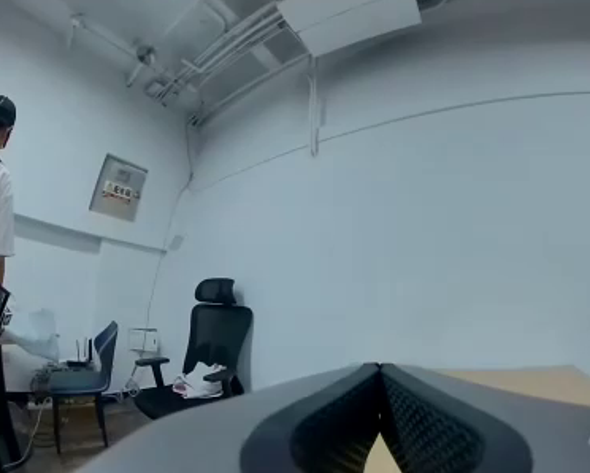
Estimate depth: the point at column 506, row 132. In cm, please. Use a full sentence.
The range from the camera to the point at column 506, row 132 is 82.4 centimetres.
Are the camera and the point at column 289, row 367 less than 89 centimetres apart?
nope
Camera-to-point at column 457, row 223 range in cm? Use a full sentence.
The point at column 457, row 223 has a depth from the camera of 90.1 centimetres.
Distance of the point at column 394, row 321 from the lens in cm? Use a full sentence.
The camera depth at the point at column 394, row 321 is 98.4 centimetres.
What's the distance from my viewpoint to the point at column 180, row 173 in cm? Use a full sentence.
From the look of it, the point at column 180, row 173 is 263.1 centimetres from the camera.
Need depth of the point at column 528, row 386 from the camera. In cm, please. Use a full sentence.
The camera sees the point at column 528, row 386 at a depth of 44.4 centimetres.
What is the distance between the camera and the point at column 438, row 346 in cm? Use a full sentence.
The point at column 438, row 346 sits 82.4 centimetres from the camera.
